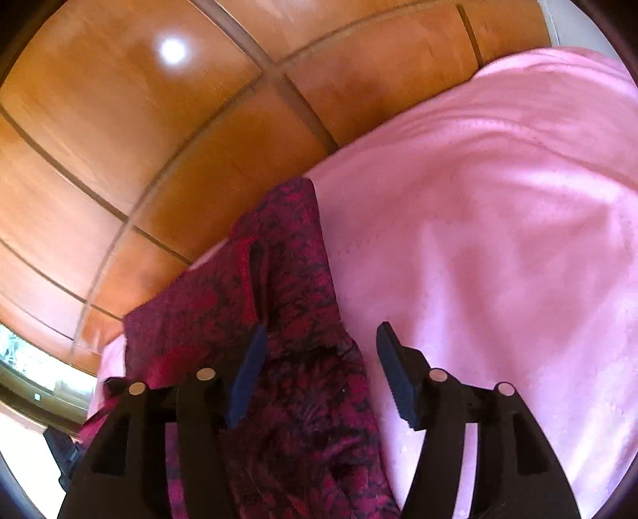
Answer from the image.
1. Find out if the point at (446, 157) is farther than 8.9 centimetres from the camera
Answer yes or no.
yes
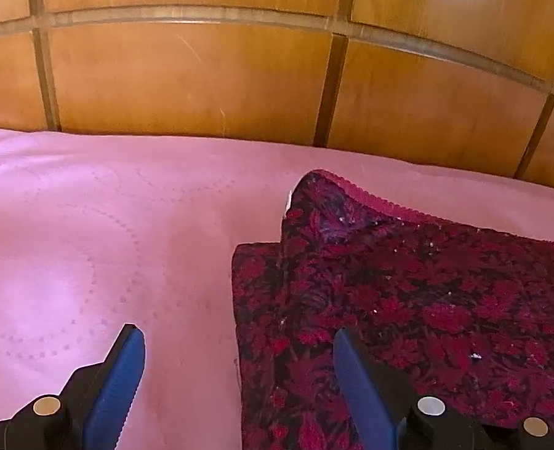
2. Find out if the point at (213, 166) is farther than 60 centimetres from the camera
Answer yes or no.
no
